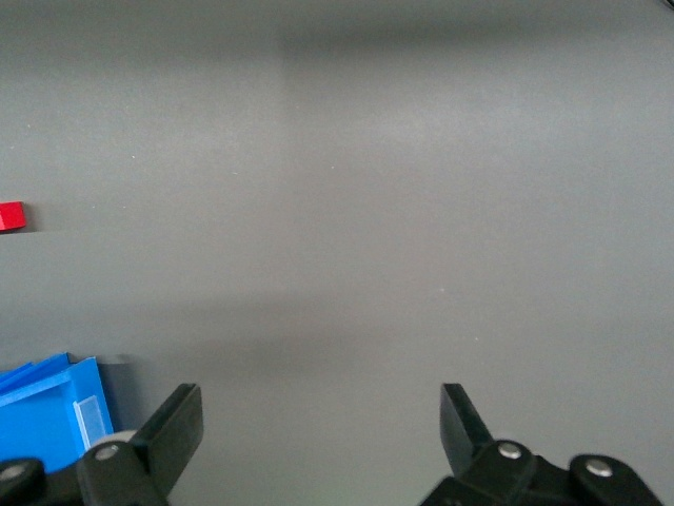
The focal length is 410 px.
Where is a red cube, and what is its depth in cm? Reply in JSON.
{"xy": [13, 218], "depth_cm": 55.7}
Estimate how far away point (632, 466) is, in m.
0.596
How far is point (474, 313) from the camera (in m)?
0.567
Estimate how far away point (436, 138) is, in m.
0.529
